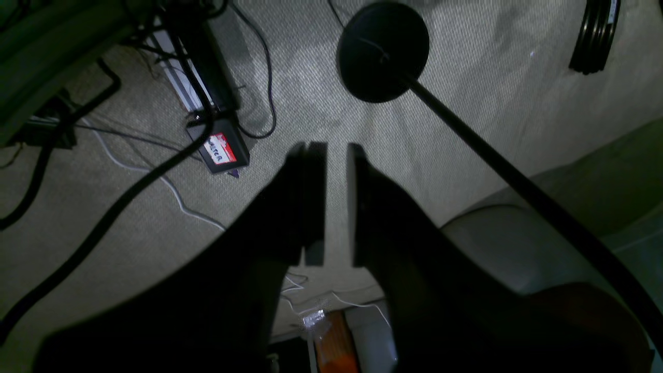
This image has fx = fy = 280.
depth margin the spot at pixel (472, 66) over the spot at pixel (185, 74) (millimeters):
155
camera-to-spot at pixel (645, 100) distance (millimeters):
920
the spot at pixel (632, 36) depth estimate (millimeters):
760
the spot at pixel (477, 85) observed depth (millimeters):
759
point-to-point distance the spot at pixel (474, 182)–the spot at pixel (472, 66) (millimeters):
438
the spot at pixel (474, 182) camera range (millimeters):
1010
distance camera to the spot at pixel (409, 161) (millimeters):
881
